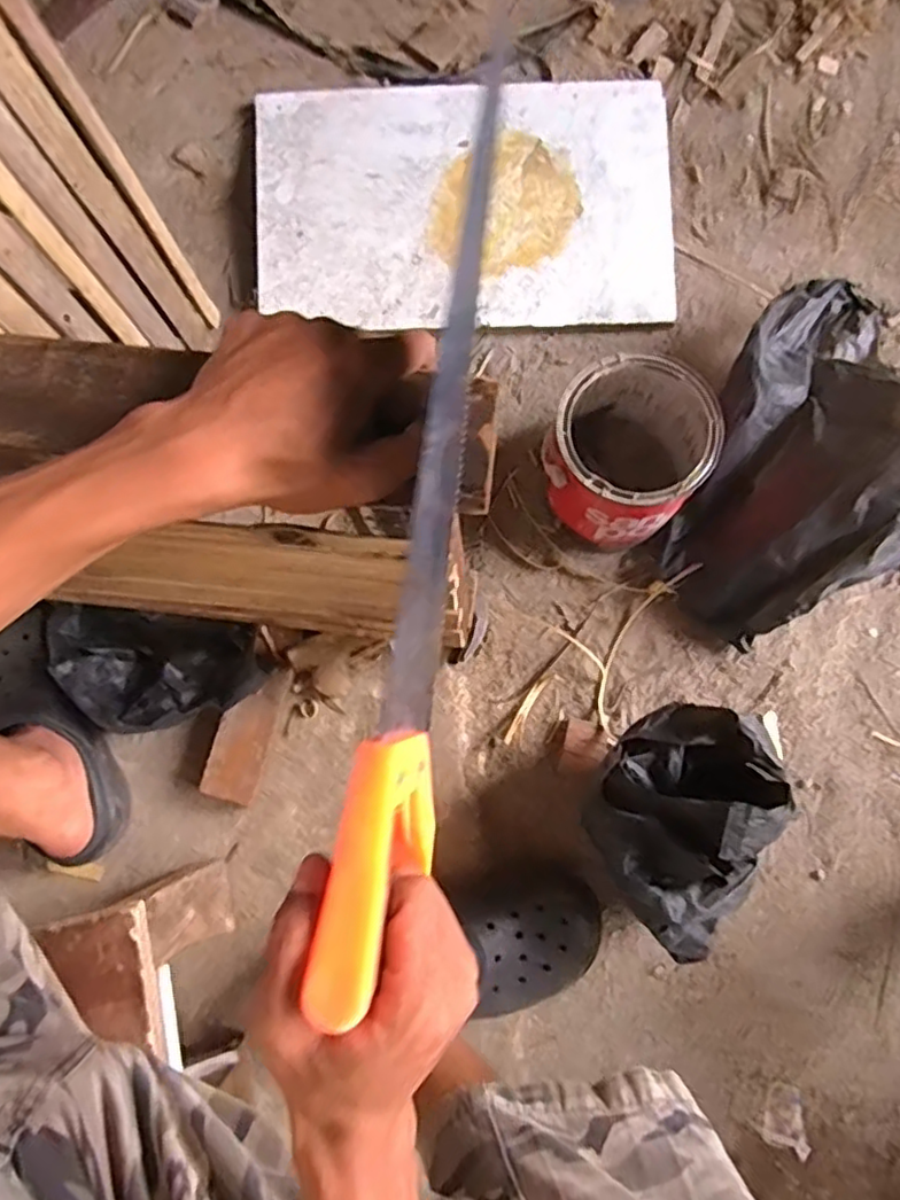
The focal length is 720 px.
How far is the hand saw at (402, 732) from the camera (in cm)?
31.1
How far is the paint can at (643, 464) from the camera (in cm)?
74.3
